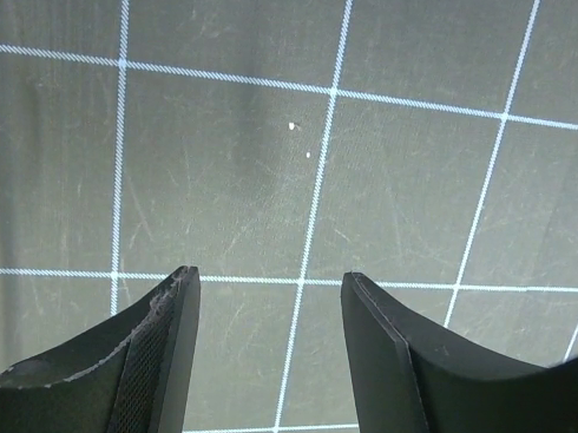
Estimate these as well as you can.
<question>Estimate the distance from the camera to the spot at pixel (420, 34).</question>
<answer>roughly 9.5 inches</answer>
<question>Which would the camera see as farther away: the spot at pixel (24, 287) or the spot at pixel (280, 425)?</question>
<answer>the spot at pixel (280, 425)</answer>
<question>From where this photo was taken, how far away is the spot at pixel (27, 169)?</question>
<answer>roughly 8.7 inches</answer>
